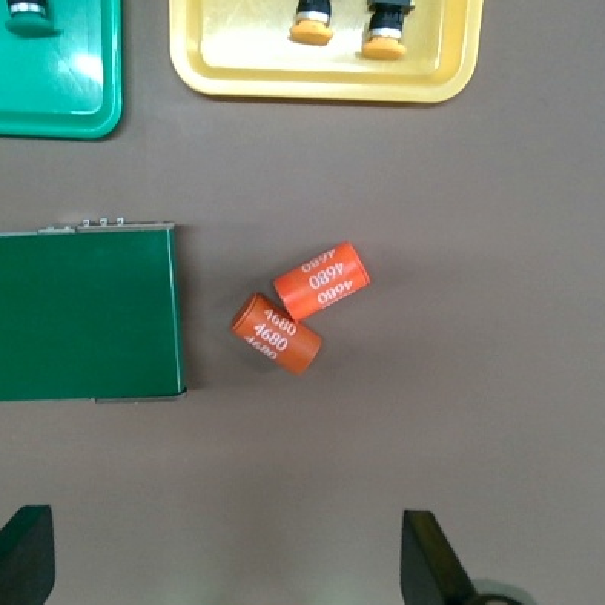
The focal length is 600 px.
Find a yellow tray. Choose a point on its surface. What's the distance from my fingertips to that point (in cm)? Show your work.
Where the fingertips would meet: at (233, 524), depth ~ 16.4 cm
Yellow tray: at (232, 5), depth ~ 52.2 cm
Ahead = object depth - fingertip depth = 52.2 - 16.4 = 35.8 cm
Right of the fingertips ~ -2.4 cm
Down from the fingertips ~ -32.7 cm
Total distance = sqrt(ahead**2 + right**2 + down**2) = sqrt(35.8**2 + (-2.4)**2 + (-32.7)**2) = 48.5 cm
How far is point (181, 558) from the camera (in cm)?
66.6
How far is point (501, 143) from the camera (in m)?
0.560
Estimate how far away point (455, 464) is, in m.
0.645
